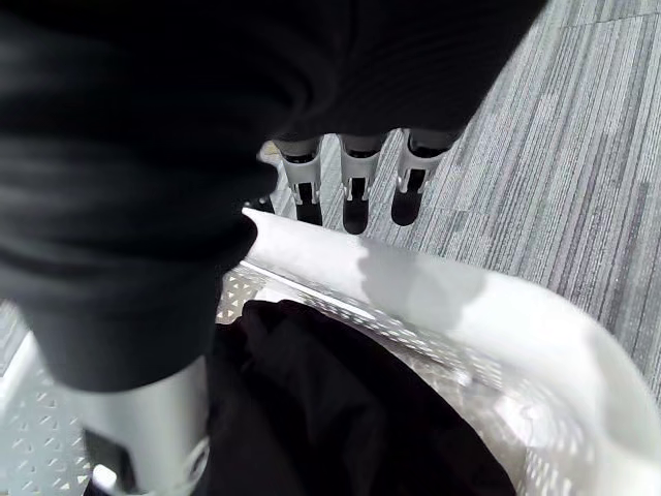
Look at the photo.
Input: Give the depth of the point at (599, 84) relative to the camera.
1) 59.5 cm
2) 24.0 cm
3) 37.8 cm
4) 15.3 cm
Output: 3) 37.8 cm
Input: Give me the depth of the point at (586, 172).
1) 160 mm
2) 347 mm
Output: 2) 347 mm
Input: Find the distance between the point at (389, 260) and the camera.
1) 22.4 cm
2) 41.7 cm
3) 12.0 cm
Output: 3) 12.0 cm
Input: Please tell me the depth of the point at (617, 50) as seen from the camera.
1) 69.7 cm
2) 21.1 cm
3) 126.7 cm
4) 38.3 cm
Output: 4) 38.3 cm
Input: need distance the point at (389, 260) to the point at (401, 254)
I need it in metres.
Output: 0.005 m
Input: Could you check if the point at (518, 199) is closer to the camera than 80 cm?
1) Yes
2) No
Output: 1) Yes
